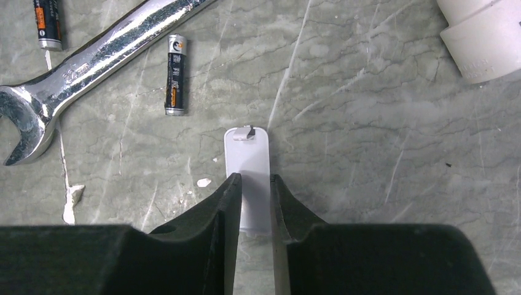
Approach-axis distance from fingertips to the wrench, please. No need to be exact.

3 cm

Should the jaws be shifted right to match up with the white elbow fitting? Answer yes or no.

yes

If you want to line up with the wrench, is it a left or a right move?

left

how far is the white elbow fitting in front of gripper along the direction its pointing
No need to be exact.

3 cm

